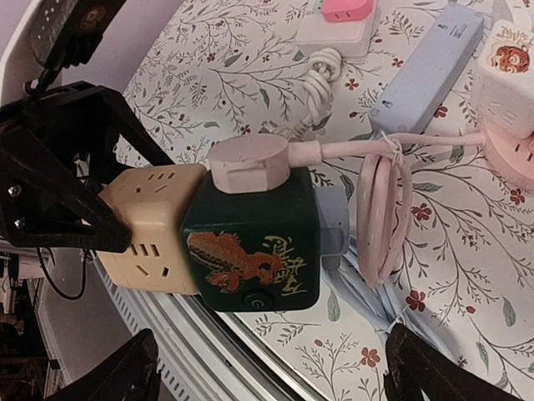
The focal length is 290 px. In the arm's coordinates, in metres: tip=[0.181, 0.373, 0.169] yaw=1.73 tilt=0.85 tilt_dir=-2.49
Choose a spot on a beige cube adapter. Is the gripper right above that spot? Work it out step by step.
Beige cube adapter: pixel (148, 200)
Going straight down, the gripper lands at: (355, 306)
Gap right in the picture ~ -0.056 m
Gap up in the picture ~ 0.060 m
Picture right, in the arm's axes = (cos(yaw), sin(yaw)) = (cos(1.73), sin(1.73)) = (-0.159, 0.987)
Picture up, in the arm's axes = (-sin(yaw), cos(yaw)) = (-0.987, -0.159)
Move = gap right * picture right + gap up * picture up = -0.056 * (-0.159, 0.987) + 0.060 * (-0.987, -0.159) = (-0.050, -0.065) m
Target = tip + move = (0.181, 0.373) + (-0.050, -0.065) = (0.131, 0.308) m
Length of the move = sqrt((-0.050)**2 + (-0.065)**2) = 0.082 m
Lined up (within 0.02 m)? 0.082 >= 0.02, so no
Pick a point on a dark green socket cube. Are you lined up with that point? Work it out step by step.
Dark green socket cube: pixel (253, 244)
Going straight down, the gripper lands at: (355, 306)
Gap right in the picture ~ -0.008 m
Gap up in the picture ~ 0.038 m
Picture right, in the arm's axes = (cos(yaw), sin(yaw)) = (cos(1.73), sin(1.73)) = (-0.159, 0.987)
Picture up, in the arm's axes = (-sin(yaw), cos(yaw)) = (-0.987, -0.159)
Move = gap right * picture right + gap up * picture up = -0.008 * (-0.159, 0.987) + 0.038 * (-0.987, -0.159) = (-0.036, -0.014) m
Target = tip + move = (0.181, 0.373) + (-0.036, -0.014) = (0.145, 0.359) m
Length of the move = sqrt((-0.036)**2 + (-0.014)**2) = 0.039 m
Lined up (within 0.02 m)? 0.039 >= 0.02, so no
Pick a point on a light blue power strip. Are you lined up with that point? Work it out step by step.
Light blue power strip: pixel (405, 108)
Going straight down, the gripper lands at: (355, 306)
Gap right in the picture ~ 0.064 m
Gap up in the picture ~ 0.154 m
Picture right, in the arm's axes = (cos(yaw), sin(yaw)) = (cos(1.73), sin(1.73)) = (-0.159, 0.987)
Picture up, in the arm's axes = (-sin(yaw), cos(yaw)) = (-0.987, -0.159)
Move = gap right * picture right + gap up * picture up = 0.064 * (-0.159, 0.987) + 0.154 * (-0.987, -0.159) = (-0.162, 0.039) m
Target = tip + move = (0.181, 0.373) + (-0.162, 0.039) = (0.019, 0.412) m
Length of the move = sqrt((-0.162)**2 + 0.039**2) = 0.167 m
Lined up (within 0.02 m)? 0.167 >= 0.02, so no
